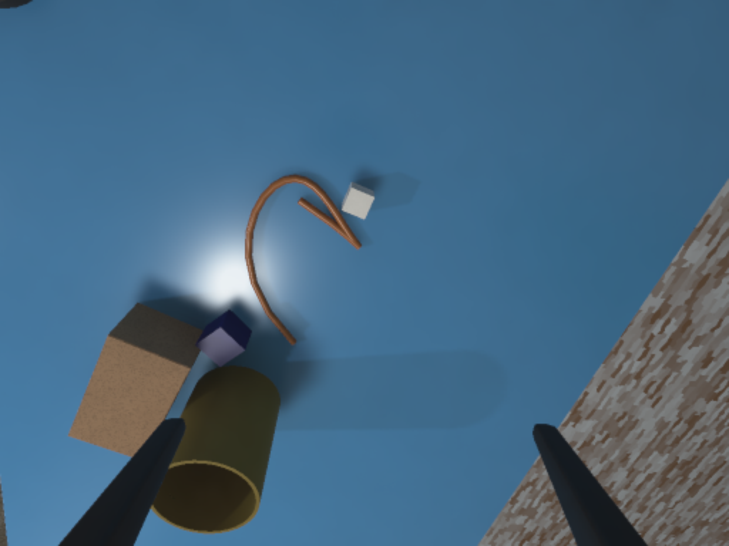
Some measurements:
Depth reading at the box at x=135, y=380 in cm? 33.7
Please report the distance between the lens and the spot at x=499, y=97. Measure in cm. 30.0
What's the z-distance of the cube at x=358, y=201 from the camera in cm? 31.1
Estimate the camera's range to the spot at x=430, y=329. Measure in cm. 38.7
